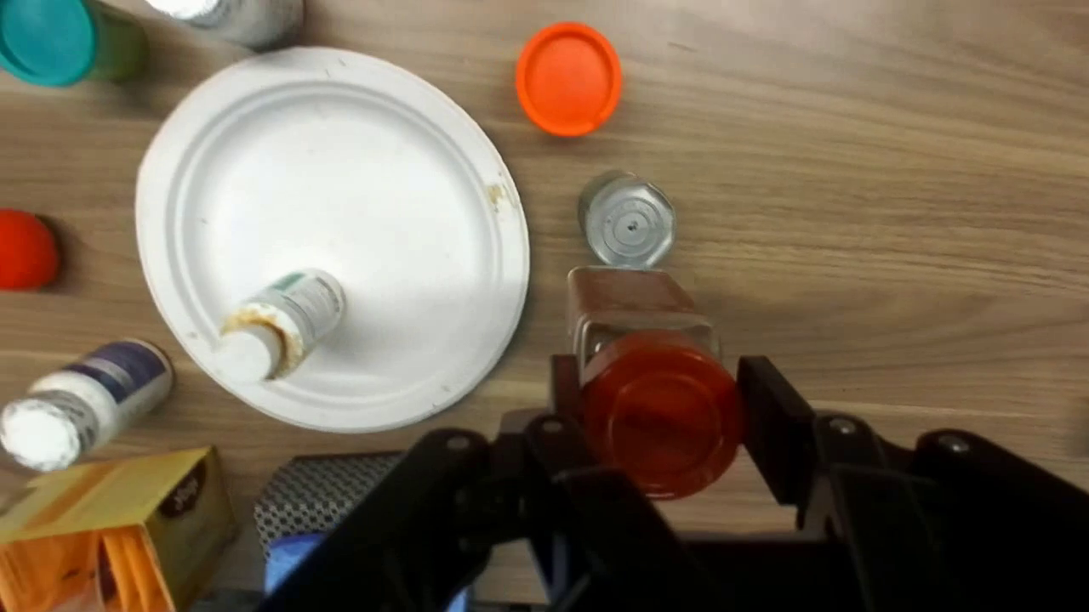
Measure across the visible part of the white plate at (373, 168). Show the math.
True size: about 22.2 cm
Opposite edges: (176, 108), (489, 372)
Apparent size = sqrt((489 - 176)^2 + (372 - 108)^2) = 409 px
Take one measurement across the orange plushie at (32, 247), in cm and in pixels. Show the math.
True size: about 4.3 cm
Opposite edges: (32, 213), (32, 291)
Apparent size = 291 - 213 = 78 px
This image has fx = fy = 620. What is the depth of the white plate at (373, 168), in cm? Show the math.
Distance from the camera = focal length * true size / apparent size = 620 * 22.2 / 409 = 33.7 cm
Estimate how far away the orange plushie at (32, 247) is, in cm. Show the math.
Distance from the camera = focal length * true size / apparent size = 620 * 4.3 / 78 = 34.2 cm
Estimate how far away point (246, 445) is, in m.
0.410
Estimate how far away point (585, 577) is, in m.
0.087
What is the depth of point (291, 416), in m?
0.382
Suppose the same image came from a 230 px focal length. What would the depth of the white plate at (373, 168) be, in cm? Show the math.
Distance from the camera = focal length * true size / apparent size = 230 * 22.2 / 409 = 12.5 cm
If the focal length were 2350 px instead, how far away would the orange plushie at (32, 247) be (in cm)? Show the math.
Distance from the camera = focal length * true size / apparent size = 2350 * 4.3 / 78 = 129.6 cm
